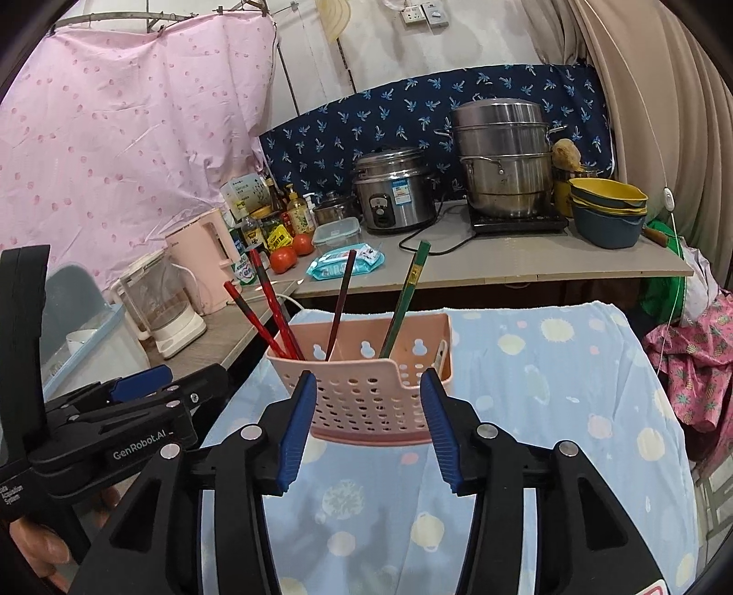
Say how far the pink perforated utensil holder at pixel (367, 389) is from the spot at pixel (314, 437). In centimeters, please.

14.3

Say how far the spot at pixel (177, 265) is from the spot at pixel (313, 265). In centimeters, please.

36.3

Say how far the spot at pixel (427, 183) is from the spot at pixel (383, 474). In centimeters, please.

81.1

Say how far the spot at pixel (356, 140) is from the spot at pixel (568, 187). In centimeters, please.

80.4

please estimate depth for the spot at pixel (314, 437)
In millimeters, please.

349

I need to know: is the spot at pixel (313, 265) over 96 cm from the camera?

no

